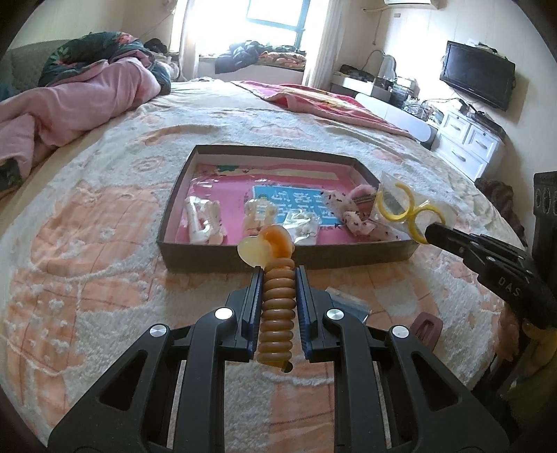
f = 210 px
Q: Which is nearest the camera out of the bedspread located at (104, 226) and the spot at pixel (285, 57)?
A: bedspread located at (104, 226)
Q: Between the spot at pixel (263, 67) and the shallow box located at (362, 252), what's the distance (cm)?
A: 285.2
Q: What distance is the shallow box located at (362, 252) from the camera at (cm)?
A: 21.1
